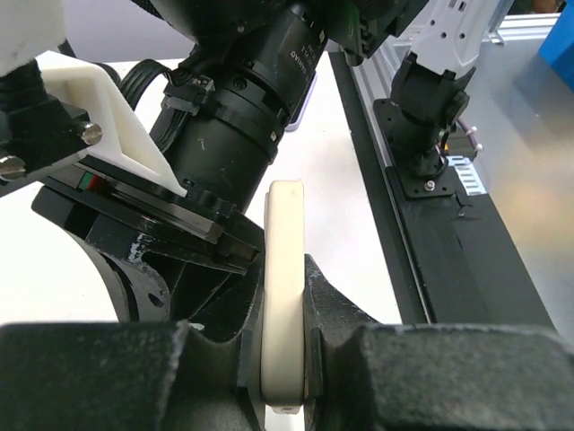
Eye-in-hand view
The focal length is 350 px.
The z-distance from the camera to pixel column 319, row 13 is 0.166 metres.
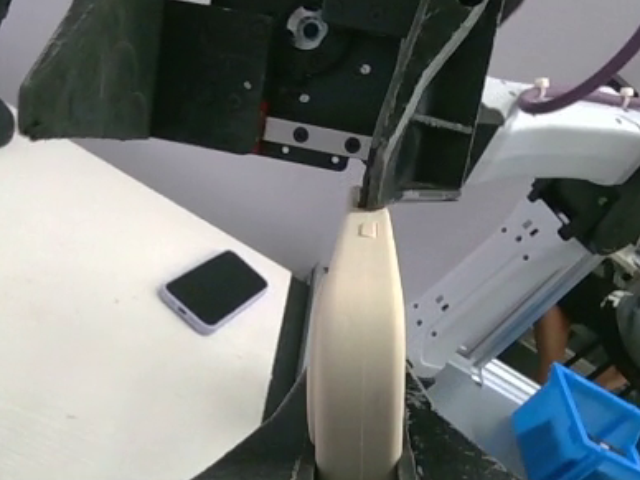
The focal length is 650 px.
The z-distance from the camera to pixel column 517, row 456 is 0.901 metres.
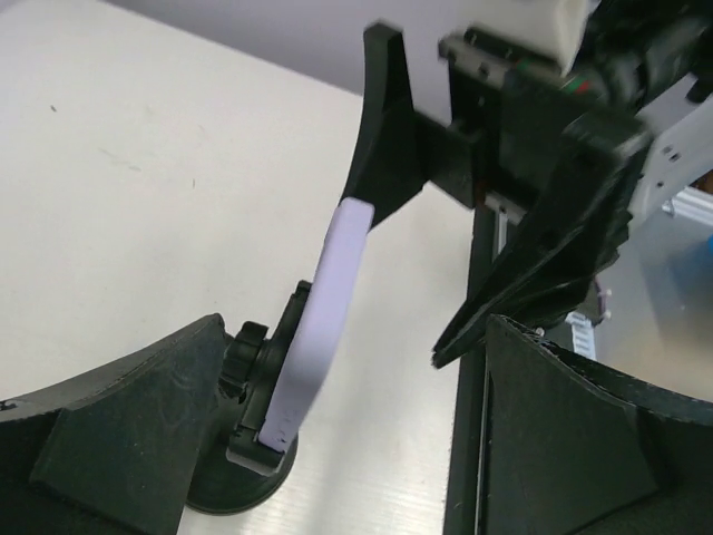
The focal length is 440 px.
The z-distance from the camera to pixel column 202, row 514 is 0.335 metres.
